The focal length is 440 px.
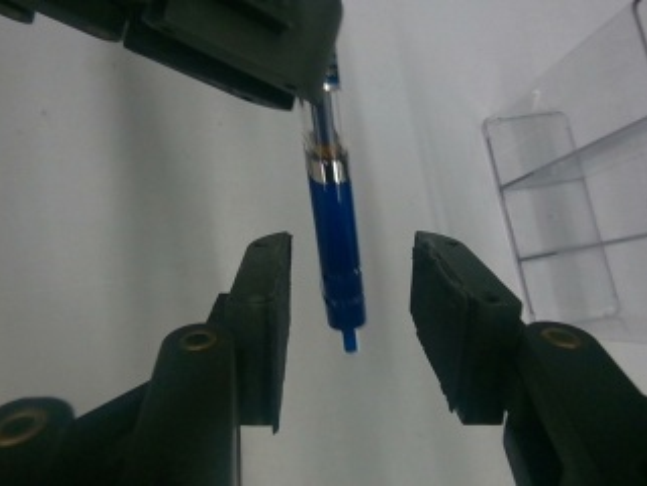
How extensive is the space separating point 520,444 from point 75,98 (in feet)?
0.773

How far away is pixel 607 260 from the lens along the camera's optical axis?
0.605 feet

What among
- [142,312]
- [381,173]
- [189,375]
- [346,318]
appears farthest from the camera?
[381,173]

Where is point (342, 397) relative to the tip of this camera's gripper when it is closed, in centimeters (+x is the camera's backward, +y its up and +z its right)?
(-10.4, -7.0, 0.3)

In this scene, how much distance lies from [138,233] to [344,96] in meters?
0.130

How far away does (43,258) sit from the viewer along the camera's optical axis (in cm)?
20.0

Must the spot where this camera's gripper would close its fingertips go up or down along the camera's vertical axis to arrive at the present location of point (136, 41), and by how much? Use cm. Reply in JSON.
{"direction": "up", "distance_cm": 4.4}

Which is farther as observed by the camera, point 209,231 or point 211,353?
point 209,231

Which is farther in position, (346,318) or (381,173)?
(381,173)

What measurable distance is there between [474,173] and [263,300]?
204mm

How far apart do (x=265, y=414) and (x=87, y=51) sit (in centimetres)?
21.9

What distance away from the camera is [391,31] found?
254mm

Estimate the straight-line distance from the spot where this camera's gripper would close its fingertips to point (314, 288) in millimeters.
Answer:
112

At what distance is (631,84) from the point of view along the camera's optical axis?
16.1 cm

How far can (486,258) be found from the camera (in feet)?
0.792

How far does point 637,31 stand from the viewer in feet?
0.511

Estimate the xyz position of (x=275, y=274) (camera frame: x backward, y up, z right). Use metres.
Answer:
(-0.084, -0.006, -0.009)

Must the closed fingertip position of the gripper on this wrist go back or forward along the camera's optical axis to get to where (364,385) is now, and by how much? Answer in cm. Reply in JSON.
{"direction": "forward", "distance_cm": 10.7}

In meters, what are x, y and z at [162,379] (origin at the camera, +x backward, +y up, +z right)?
(-0.061, -0.019, -0.022)

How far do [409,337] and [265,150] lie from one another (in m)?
0.122

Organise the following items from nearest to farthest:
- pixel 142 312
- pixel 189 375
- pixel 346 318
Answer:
pixel 189 375 → pixel 346 318 → pixel 142 312

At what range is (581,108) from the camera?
0.187 meters

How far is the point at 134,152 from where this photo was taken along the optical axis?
216 mm

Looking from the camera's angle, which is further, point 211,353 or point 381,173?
point 381,173

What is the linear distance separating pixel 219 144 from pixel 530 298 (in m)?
0.186

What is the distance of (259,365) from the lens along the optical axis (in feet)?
0.247

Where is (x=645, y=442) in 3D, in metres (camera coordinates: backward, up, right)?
(-0.052, -0.023, 0.037)
